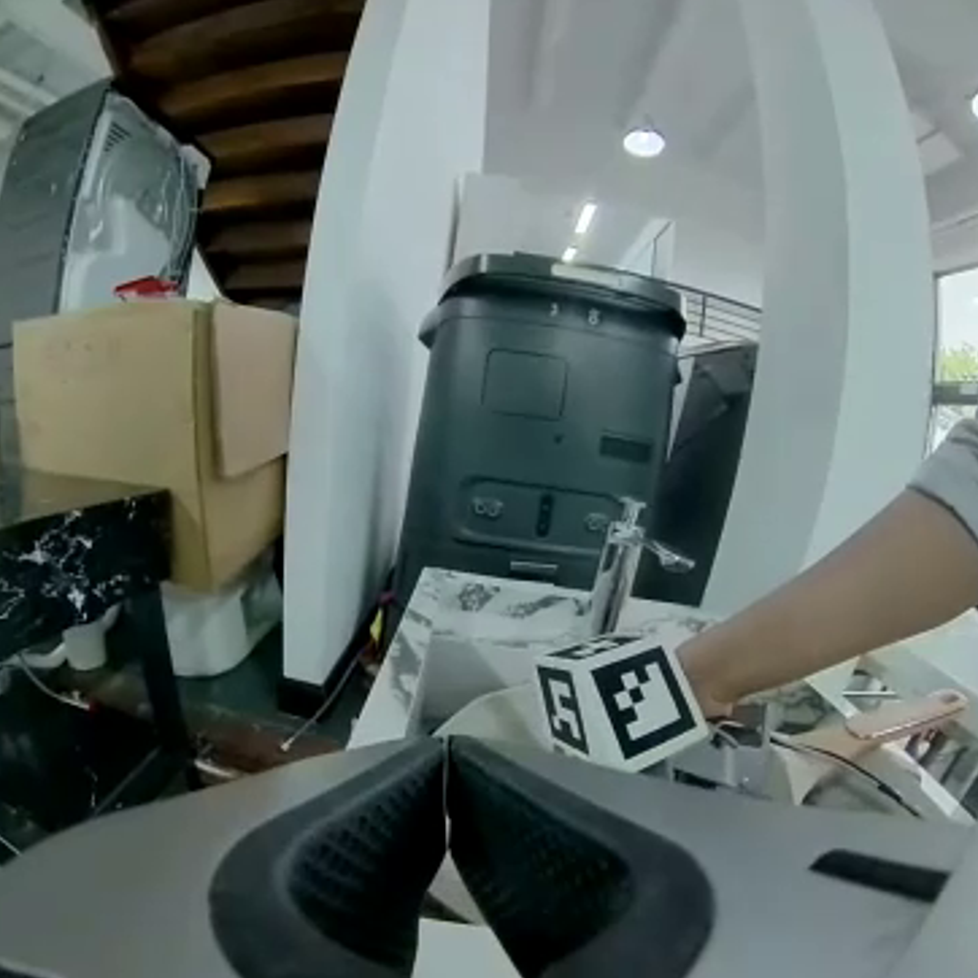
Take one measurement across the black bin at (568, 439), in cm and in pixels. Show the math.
Physical size: about 53.9 cm
Edge pixels: (420, 423), (667, 451)
Size in pixels = sqrt((667 - 420)^2 + (451 - 423)^2) = 249 px
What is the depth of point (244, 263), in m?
2.126
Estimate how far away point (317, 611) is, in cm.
84.5
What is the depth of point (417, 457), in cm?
90.6
